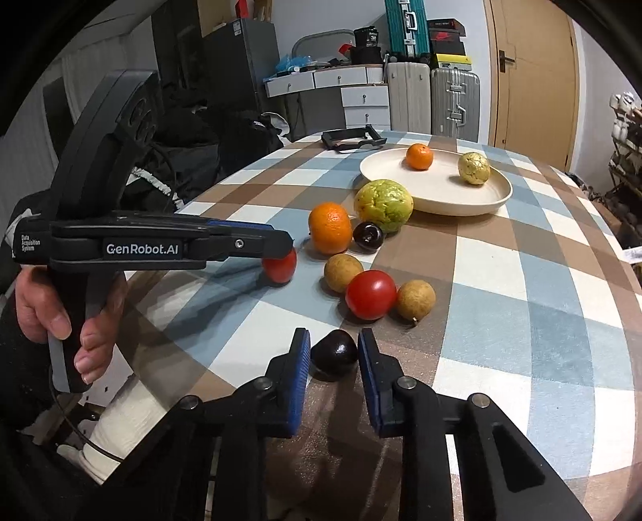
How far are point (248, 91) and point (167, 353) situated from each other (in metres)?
2.370

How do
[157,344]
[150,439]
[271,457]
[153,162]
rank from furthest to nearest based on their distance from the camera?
1. [153,162]
2. [157,344]
3. [271,457]
4. [150,439]

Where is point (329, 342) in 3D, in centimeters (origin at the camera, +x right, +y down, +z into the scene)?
(-0.1, 3.5, 12.8)

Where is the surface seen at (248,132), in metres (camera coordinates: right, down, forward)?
(-0.319, -0.548, 0.782)

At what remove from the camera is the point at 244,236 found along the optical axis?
0.440 feet

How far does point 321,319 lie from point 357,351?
0.042 m

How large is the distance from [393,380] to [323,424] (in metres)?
0.058

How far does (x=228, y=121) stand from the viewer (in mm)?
740

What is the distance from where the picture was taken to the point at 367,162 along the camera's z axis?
315mm

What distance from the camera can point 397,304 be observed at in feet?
0.487

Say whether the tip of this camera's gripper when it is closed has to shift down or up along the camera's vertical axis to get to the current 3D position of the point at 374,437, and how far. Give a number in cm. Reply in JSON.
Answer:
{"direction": "down", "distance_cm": 4.5}

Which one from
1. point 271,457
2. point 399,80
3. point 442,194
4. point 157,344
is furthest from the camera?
point 399,80

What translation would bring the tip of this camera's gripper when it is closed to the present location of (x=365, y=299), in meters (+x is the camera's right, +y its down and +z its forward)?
(0.018, -0.023, 0.015)

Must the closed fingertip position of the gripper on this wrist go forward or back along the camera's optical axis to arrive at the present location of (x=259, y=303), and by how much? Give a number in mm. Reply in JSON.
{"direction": "forward", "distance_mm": 52}

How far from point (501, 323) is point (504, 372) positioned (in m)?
0.039

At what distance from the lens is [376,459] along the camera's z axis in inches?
3.74

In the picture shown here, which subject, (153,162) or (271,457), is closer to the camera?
(271,457)

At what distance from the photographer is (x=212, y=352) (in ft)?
0.498

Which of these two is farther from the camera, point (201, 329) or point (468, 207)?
point (468, 207)

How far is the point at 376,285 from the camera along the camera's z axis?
14.5cm

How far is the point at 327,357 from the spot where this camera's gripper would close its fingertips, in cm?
0.9

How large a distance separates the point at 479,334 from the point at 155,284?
0.987 feet

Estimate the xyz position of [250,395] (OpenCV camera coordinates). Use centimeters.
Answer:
(-2.7, 3.9, 7.0)

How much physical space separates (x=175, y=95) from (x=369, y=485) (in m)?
1.025

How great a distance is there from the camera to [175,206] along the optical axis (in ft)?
1.961

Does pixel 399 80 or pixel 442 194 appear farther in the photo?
pixel 399 80

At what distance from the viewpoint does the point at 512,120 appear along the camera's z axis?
5.510 feet
